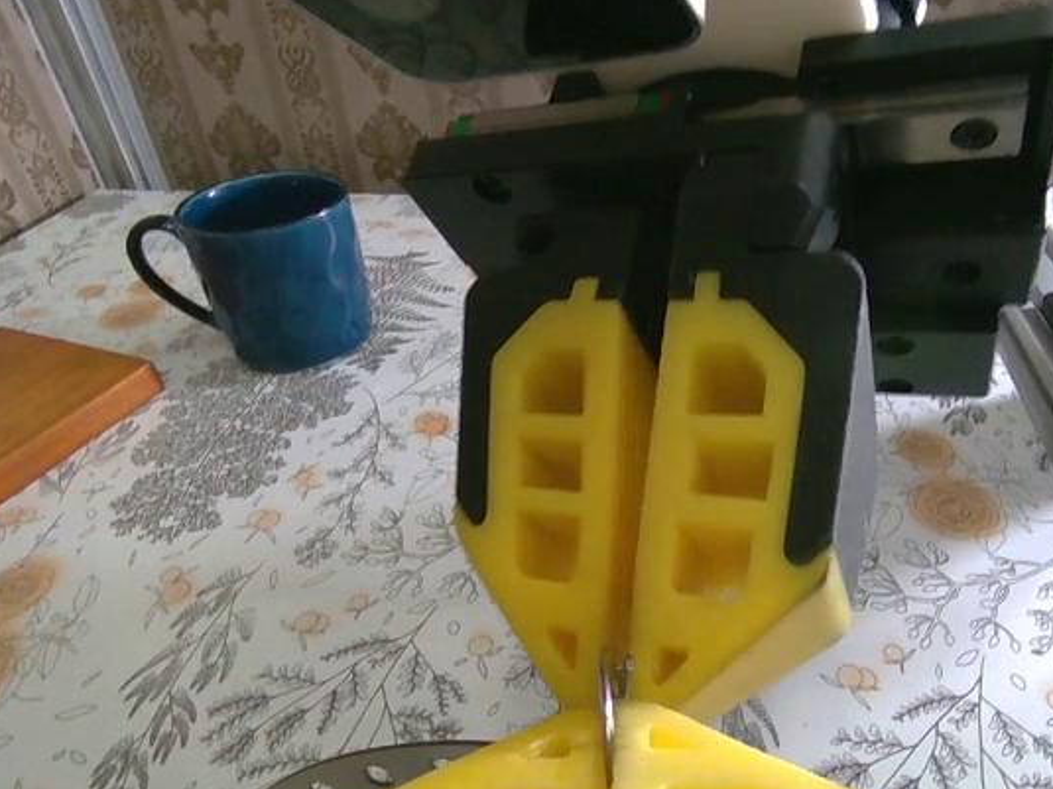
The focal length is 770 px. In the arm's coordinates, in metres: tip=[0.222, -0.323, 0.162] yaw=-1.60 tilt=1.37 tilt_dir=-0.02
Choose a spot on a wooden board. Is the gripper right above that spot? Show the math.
Wooden board: at (42, 398)
Where the gripper would land: below the picture
Error right in the picture ≈ -0.291 m
Error up in the picture ≈ 0.274 m
Picture right, in the arm's axes = (cos(yaw), sin(yaw)) = (cos(-1.60), sin(-1.60)) = (-0.029, -1.000)
Picture up, in the arm's axes = (-sin(yaw), cos(yaw)) = (1.000, -0.029)
Move = error right × picture right + error up × picture up = -0.291 × (-0.029, -1.000) + 0.274 × (1.000, -0.029) = (0.282, 0.283) m
New position = tip + move = (0.222, -0.323) + (0.282, 0.283) = (0.504, -0.040) m
Length of the move = √(0.282² + 0.283²) = 0.400 m
Lined up (within 0.02 m)? 0.400 ≥ 0.02, so no
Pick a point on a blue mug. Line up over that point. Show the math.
Blue mug: at (268, 237)
Where the gripper would land: below the picture
Error right in the picture ≈ -0.166 m
Error up in the picture ≈ 0.311 m
Picture right, in the arm's axes = (cos(yaw), sin(yaw)) = (cos(-1.60), sin(-1.60)) = (-0.029, -1.000)
Picture up, in the arm's axes = (-sin(yaw), cos(yaw)) = (1.000, -0.029)
Move = error right × picture right + error up × picture up = -0.166 × (-0.029, -1.000) + 0.311 × (1.000, -0.029) = (0.316, 0.157) m
New position = tip + move = (0.222, -0.323) + (0.316, 0.157) = (0.538, -0.166) m
Length of the move = √(0.316² + 0.157²) = 0.353 m
Lined up to begin with (within 0.02 m)? 0.353 ≥ 0.02, so no
